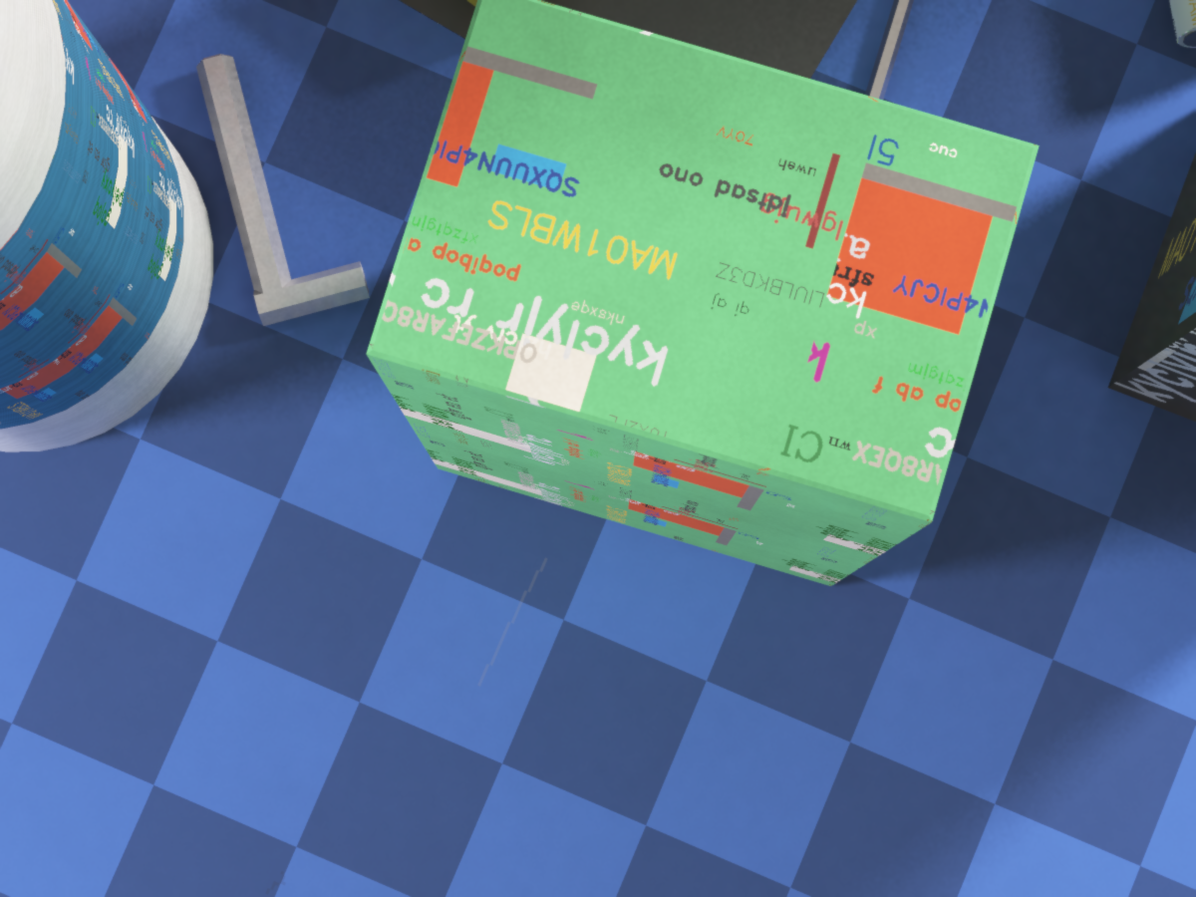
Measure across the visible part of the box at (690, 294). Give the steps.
Physical span ≈ 9.3 cm
Endpoints: (411, 213), (972, 376)
Span in pixels = √((972 − 411)² + (376 − 213)²) = 584 px
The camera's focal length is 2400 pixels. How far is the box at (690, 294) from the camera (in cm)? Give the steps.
Distance from the camera = focal length × physical span ÷ span in pixels = 2400 × 9.3 ÷ 584 = 38.2 cm
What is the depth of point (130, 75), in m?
0.56
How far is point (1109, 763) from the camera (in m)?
0.54
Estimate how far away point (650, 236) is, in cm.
38.5
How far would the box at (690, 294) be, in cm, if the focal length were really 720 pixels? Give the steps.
Distance from the camera = focal length × physical span ÷ span in pixels = 720 × 9.3 ÷ 584 = 11.5 cm
